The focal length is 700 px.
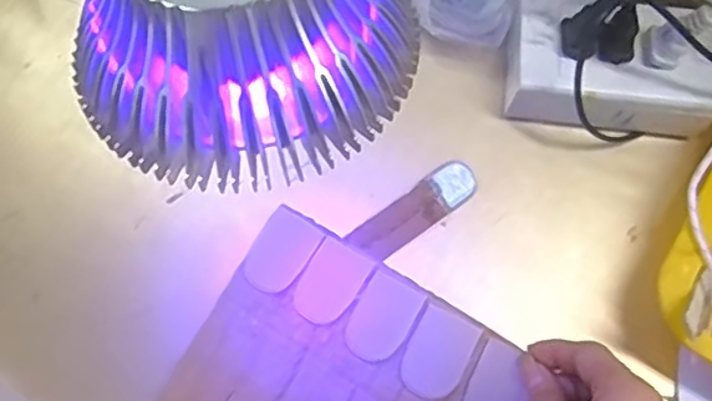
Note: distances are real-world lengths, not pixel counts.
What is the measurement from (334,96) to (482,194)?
278mm

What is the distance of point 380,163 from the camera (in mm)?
441

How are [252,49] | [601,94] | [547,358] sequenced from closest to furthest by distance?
[252,49] → [547,358] → [601,94]

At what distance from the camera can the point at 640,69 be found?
40.9 cm

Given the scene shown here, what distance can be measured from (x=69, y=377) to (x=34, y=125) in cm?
15.6

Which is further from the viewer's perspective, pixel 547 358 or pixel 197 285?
pixel 197 285

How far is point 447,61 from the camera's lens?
0.458 meters

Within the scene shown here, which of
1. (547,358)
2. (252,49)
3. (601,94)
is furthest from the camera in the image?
(601,94)

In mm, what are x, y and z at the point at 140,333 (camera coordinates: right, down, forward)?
(-126, 78, 410)

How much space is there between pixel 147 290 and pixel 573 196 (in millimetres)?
264

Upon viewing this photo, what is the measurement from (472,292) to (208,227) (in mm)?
163

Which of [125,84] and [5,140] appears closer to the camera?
[125,84]

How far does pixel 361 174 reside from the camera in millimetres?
439

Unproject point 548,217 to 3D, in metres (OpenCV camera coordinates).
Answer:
(0.117, 0.010, 0.426)

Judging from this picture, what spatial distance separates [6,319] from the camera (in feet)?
1.332

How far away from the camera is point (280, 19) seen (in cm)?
15.4

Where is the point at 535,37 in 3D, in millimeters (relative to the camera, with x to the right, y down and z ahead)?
(107, -97, 419)

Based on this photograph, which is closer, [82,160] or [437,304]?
[437,304]

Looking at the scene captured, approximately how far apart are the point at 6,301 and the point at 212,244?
0.122m

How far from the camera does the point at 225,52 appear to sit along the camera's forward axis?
0.155m

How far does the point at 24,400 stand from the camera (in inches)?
15.19

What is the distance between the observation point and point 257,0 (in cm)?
15.0

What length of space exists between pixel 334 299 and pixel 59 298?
163 millimetres
